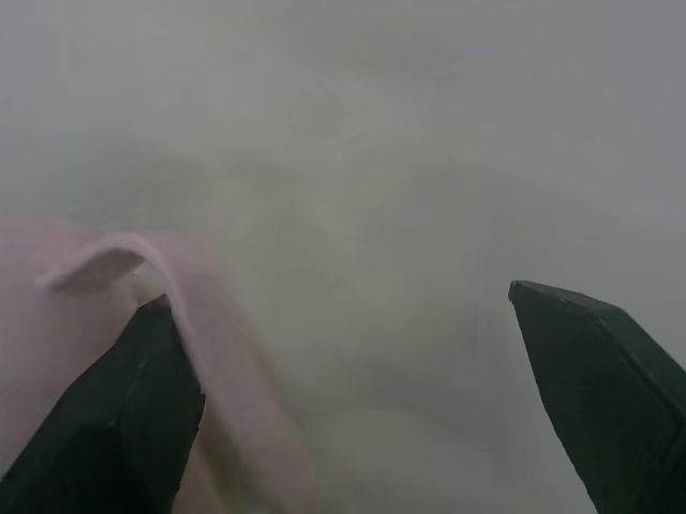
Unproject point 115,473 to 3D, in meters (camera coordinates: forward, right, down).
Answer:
(0.059, -0.032, 0.031)

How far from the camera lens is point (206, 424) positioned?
0.255ft

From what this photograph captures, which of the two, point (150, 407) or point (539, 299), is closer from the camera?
point (150, 407)

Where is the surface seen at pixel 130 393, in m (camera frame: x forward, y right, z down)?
(0.060, -0.031, 0.019)

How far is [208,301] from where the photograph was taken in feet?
0.246

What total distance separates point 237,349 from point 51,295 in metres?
0.036

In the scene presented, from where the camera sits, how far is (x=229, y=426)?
0.077 metres

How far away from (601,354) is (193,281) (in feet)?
0.228

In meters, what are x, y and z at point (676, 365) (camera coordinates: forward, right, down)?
(0.062, 0.049, 0.016)

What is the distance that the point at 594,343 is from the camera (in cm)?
7.0

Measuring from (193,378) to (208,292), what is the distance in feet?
0.050

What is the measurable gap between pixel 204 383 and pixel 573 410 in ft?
0.216

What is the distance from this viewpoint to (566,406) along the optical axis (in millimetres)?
76

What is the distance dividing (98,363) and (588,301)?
0.280ft

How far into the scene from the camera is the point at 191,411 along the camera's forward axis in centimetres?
7.3

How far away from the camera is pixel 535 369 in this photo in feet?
0.288

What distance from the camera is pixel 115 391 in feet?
0.199

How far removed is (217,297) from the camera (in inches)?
3.03

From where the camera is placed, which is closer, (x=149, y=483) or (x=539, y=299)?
(x=149, y=483)

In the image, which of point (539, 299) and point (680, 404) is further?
point (539, 299)
